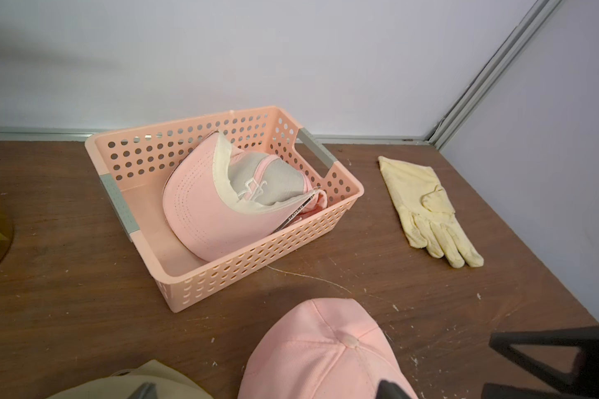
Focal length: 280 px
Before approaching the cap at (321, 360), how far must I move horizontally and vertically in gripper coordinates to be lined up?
Shift 4.3 cm to the right and 8.3 cm down.
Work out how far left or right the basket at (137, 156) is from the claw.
About 16.7 cm to the left, I think.
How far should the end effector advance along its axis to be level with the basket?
Around 31.0 cm forward.
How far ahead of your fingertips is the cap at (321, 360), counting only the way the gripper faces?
The cap at (321, 360): 8.0 cm.
